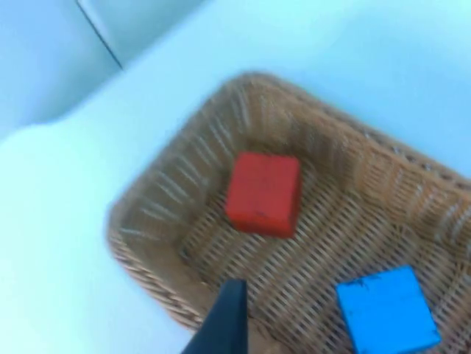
the red cube at (263, 193) width (real) (m): 0.056
